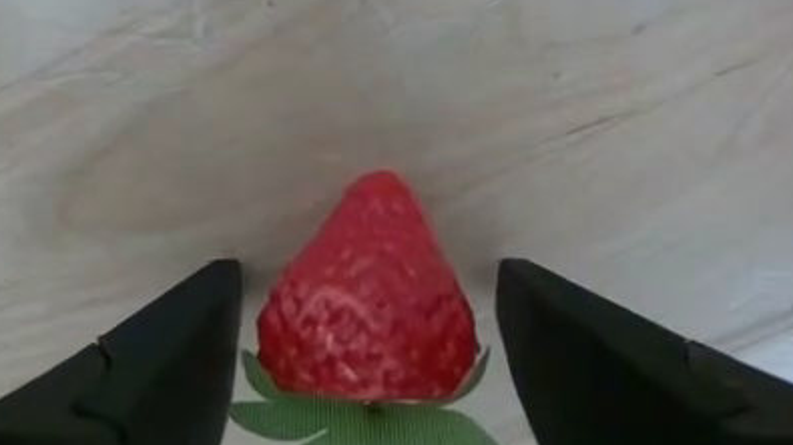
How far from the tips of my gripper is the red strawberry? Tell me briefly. The distance separating the red strawberry from the fingertips is 0.019 metres.
